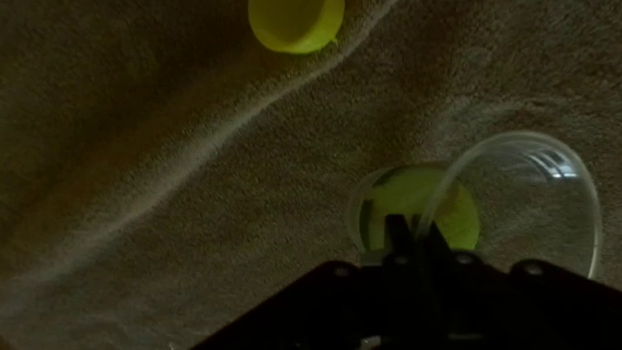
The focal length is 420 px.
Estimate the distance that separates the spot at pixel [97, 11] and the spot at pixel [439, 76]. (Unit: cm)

25.1 cm

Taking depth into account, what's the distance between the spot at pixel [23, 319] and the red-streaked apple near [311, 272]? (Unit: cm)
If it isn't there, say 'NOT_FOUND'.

NOT_FOUND

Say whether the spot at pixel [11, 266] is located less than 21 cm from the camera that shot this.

no

